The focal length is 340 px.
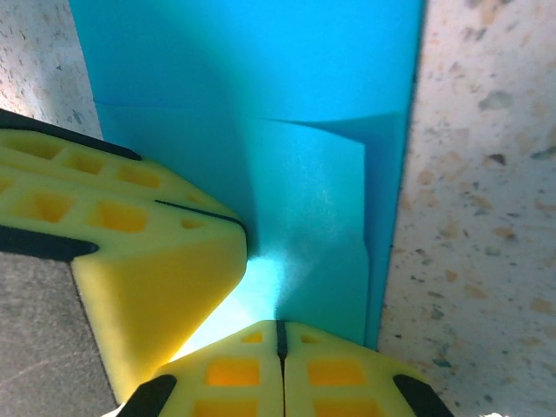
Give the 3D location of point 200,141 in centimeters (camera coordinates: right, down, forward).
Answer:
(-1.9, -1.7, 8.2)

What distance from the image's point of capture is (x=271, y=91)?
6.5cm

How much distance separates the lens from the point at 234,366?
70mm

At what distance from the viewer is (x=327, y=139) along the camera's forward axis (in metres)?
0.062

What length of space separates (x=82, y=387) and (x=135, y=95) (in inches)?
2.76

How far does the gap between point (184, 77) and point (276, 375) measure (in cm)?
6.6

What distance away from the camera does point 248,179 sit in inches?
3.03

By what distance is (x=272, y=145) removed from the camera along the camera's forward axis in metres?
0.069

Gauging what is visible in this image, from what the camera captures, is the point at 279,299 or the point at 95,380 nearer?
the point at 95,380

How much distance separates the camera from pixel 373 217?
0.063 m

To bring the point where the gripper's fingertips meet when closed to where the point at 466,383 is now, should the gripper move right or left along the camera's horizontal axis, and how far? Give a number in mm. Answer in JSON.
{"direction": "right", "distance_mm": 36}

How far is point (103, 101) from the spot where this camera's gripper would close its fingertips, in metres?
0.087

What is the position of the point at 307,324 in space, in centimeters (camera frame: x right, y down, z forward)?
(0.7, 2.8, 8.5)

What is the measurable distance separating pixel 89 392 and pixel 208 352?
0.88 inches

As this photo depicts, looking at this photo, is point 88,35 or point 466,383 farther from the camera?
point 88,35

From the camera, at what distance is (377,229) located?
0.209ft

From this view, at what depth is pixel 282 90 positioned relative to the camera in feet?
0.208

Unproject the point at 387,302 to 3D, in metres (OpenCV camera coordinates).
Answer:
(0.022, 0.019, 0.070)

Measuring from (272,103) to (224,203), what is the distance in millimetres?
30

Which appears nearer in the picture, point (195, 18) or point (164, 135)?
point (195, 18)

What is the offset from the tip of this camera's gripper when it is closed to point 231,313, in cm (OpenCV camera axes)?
(-1.6, -0.4, 0.9)

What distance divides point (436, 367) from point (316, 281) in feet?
0.098

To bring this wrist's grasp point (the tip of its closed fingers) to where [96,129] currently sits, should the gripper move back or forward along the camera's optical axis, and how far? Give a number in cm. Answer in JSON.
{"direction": "forward", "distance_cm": 1.8}

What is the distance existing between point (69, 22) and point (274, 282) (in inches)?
3.74

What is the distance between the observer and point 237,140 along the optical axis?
0.244ft
